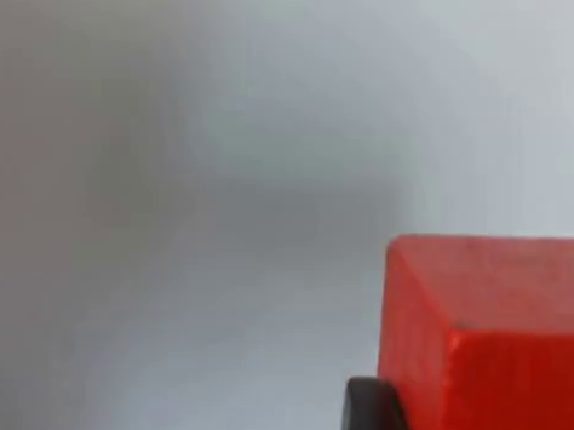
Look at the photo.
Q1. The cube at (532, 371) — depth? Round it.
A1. 8 cm.

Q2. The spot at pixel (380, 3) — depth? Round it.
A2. 22 cm.

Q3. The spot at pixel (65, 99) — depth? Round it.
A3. 20 cm.

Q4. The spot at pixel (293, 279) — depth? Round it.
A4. 22 cm.

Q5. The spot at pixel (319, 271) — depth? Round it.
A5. 23 cm.

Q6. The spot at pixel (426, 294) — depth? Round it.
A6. 9 cm.

